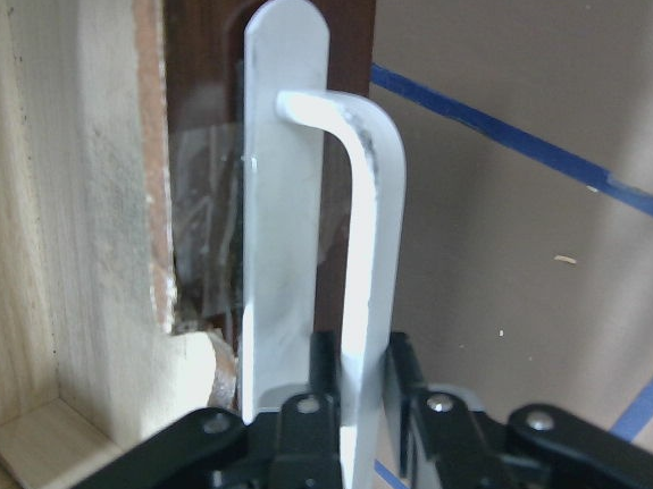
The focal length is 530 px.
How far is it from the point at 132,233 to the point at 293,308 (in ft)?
0.443

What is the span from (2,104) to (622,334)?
1.133 ft

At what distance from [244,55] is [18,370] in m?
0.329

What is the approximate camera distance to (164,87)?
0.106 meters

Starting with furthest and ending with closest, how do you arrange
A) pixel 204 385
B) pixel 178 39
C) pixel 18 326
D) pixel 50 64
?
pixel 18 326
pixel 50 64
pixel 204 385
pixel 178 39

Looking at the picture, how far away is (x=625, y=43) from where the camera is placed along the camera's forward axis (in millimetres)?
210

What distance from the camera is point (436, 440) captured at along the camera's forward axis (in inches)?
3.87

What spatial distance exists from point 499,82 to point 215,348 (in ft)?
0.598

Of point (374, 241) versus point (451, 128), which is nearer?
point (374, 241)

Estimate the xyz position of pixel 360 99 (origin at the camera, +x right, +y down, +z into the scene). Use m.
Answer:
(0.008, -0.033, 0.119)

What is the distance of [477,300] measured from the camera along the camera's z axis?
0.926 ft

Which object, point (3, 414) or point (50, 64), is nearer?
point (50, 64)

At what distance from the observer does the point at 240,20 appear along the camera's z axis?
0.368ft

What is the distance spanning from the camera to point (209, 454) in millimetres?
101

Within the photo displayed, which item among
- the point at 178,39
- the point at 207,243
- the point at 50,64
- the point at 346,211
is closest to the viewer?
the point at 178,39

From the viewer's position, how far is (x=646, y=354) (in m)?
0.235

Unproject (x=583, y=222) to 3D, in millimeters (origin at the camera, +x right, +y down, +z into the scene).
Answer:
(115, -10, 238)

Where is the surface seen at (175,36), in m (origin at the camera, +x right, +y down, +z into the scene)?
(-0.030, -0.041, 0.104)

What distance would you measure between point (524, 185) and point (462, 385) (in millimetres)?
120

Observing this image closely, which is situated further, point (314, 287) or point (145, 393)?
point (145, 393)

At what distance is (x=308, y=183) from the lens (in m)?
0.136

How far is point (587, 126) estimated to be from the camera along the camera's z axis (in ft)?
0.743

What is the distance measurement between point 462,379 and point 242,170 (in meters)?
0.221
